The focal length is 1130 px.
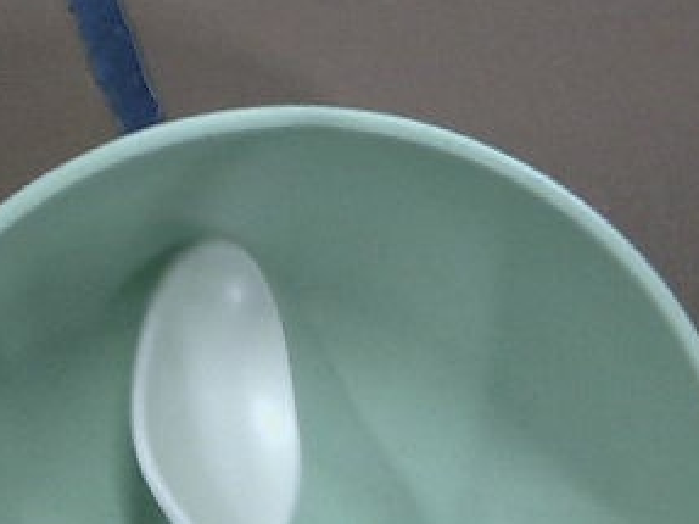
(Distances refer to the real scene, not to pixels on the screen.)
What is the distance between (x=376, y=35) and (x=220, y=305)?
6.0 cm

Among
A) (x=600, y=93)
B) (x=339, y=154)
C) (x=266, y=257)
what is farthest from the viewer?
(x=600, y=93)

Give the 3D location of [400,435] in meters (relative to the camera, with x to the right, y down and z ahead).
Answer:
(0.009, 0.032, 0.214)

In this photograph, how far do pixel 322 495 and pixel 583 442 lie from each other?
0.049 m

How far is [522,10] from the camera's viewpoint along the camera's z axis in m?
0.216

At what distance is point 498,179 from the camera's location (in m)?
0.167

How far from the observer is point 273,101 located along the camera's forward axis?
0.691 ft

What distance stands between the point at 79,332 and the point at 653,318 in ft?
0.305

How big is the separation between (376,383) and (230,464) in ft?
0.126

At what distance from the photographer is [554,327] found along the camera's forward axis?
189 mm

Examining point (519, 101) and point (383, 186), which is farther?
point (519, 101)

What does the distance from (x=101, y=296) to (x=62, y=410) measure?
0.023 metres

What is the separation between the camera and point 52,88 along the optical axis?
20.4 cm

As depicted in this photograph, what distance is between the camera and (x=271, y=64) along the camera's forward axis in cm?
20.9

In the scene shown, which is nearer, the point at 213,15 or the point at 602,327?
the point at 602,327

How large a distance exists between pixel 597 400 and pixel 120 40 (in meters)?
0.104

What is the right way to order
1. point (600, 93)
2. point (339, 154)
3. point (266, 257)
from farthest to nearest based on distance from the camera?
point (600, 93)
point (266, 257)
point (339, 154)

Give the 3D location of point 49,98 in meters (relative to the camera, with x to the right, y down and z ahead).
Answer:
(-0.055, -0.030, 0.204)

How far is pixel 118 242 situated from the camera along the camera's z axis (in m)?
0.181

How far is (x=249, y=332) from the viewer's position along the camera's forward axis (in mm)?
191

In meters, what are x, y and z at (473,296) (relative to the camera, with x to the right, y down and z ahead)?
(0.021, 0.006, 0.195)

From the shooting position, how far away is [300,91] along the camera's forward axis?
8.31 inches

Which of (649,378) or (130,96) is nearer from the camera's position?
(649,378)
